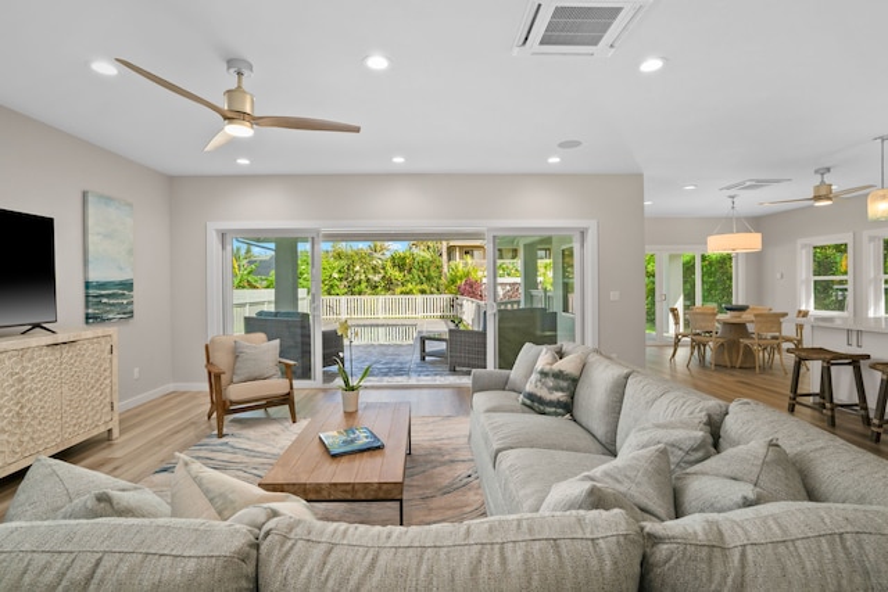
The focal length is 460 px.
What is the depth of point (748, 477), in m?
1.19
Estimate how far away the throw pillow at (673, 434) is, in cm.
152.1
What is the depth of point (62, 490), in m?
1.00
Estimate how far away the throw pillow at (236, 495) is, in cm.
106.7
